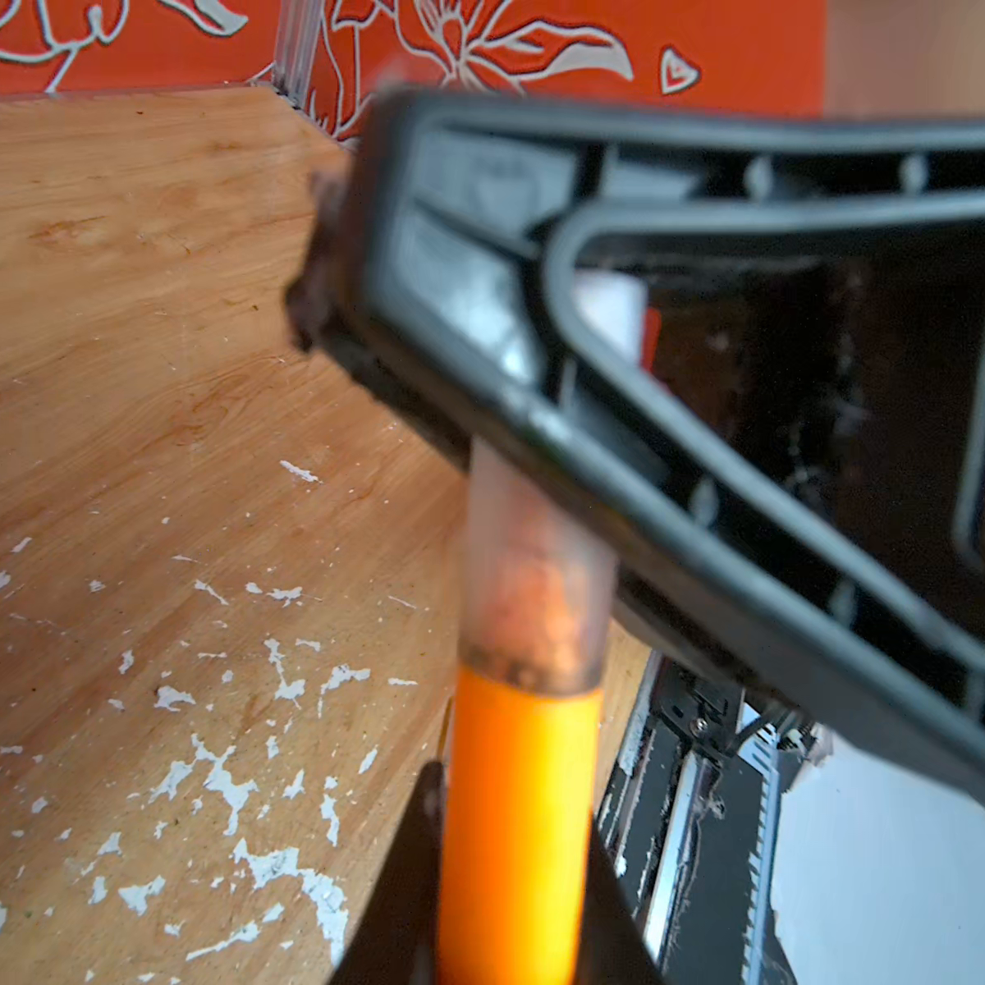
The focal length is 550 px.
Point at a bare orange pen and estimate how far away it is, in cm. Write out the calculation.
Position in the image: (531, 764)
Edge pixels: (453, 711), (598, 722)
Span in pixels = √((598 - 453)² + (722 - 711)²) = 145 px
Physical span ≈ 1.5 cm
Distance from the camera = focal length × physical span / span in pixels = 550 × 1.5 / 145 = 5.7 cm
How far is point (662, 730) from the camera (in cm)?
41.1
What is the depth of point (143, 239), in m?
0.46
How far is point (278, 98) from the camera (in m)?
0.69
